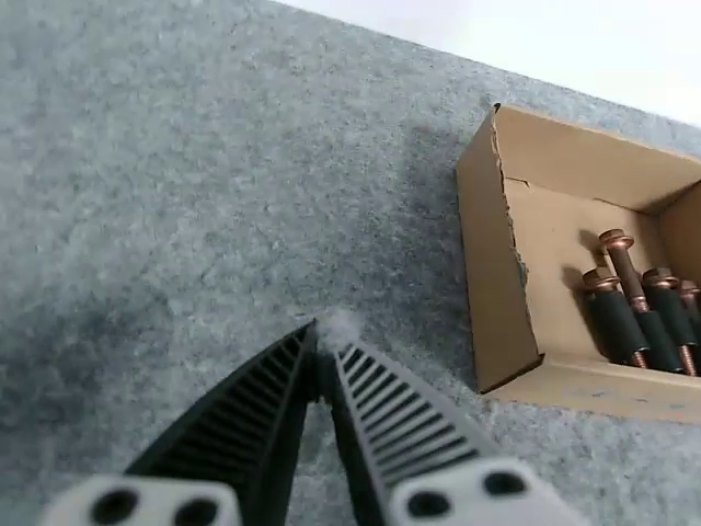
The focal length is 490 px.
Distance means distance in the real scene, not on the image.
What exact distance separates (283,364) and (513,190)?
0.25m

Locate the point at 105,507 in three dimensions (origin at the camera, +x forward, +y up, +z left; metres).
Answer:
(0.071, -0.036, 0.035)

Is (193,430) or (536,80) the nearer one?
(193,430)

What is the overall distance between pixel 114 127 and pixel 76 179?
0.04m

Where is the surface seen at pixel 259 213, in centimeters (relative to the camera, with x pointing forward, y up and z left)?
(25.8, 2.5, 4.8)

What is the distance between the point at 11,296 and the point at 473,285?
211 mm

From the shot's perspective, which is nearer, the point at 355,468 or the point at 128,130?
the point at 355,468

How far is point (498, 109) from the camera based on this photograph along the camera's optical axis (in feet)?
0.91

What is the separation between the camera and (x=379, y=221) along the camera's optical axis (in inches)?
10.95

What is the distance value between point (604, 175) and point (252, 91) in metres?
0.23

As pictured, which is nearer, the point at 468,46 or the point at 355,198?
the point at 355,198

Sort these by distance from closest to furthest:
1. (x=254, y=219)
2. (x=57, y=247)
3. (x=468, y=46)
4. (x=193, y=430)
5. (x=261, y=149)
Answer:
(x=193, y=430) → (x=57, y=247) → (x=254, y=219) → (x=261, y=149) → (x=468, y=46)

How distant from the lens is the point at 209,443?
0.09m

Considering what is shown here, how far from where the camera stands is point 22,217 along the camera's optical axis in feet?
0.73

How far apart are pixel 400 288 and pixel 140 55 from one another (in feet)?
0.67

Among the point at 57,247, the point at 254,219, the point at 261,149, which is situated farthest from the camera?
the point at 261,149

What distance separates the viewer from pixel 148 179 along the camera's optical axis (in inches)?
9.85

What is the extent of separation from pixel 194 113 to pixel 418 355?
7.20 inches

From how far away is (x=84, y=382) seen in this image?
0.19 m

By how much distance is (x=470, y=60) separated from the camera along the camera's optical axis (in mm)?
391

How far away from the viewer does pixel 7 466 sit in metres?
0.17

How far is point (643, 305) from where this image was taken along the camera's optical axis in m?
0.28

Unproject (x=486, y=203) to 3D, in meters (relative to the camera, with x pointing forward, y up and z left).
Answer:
(0.261, 0.031, -0.071)
